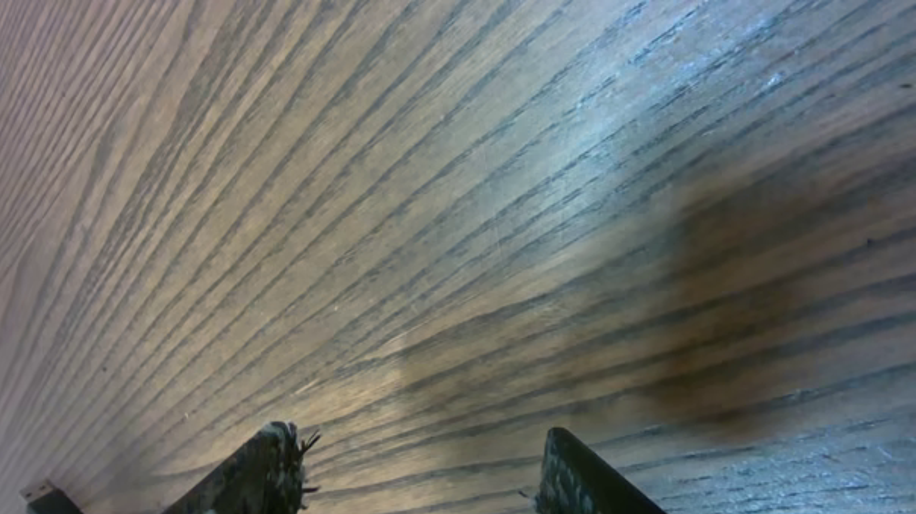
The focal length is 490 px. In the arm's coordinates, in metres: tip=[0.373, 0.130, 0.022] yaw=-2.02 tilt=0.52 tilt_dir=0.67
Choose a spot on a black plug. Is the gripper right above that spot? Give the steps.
Black plug: at (55, 513)
Where the gripper would land: (486, 387)
Gap right in the image ≈ -0.233 m
Gap up in the image ≈ -0.123 m
Image right, in the arm's axes = (cos(yaw), sin(yaw)) = (cos(-2.02), sin(-2.02)) = (-0.434, -0.901)
Image up, in the arm's axes = (-sin(yaw), cos(yaw)) = (0.901, -0.434)
Move = gap right · image right + gap up · image up = -0.233 · (-0.434, -0.901) + (-0.123) · (0.901, -0.434) = (-0.010, 0.263) m
New position = tip + move = (0.373, 0.130) + (-0.010, 0.263) = (0.363, 0.393) m
Distance to move = √((-0.010)² + 0.263²) = 0.263 m
Lined up (within 0.02 m)? 0.263 ≥ 0.02, so no
